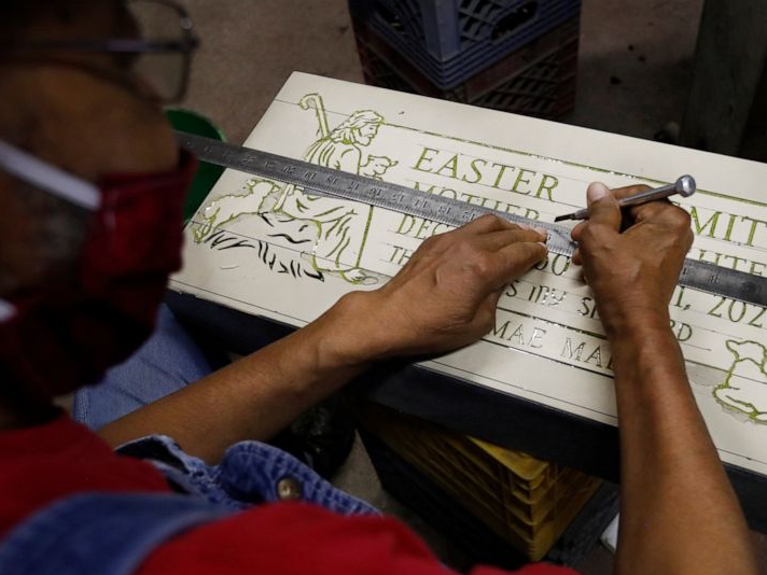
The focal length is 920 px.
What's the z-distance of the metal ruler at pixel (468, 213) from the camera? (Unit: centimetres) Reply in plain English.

80.2 cm from the camera.

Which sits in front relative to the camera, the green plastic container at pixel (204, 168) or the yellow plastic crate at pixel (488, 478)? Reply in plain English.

The yellow plastic crate, it seems.

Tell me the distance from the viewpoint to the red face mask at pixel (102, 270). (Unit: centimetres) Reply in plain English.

Its depth is about 49.1 cm.

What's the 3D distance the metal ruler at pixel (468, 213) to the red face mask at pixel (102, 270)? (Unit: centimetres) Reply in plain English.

Best guess: 39.0 cm.

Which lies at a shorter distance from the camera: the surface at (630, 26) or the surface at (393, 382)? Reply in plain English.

Closer: the surface at (393, 382)

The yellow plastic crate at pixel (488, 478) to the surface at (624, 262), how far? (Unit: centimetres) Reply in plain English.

The distance is about 23.4 cm.

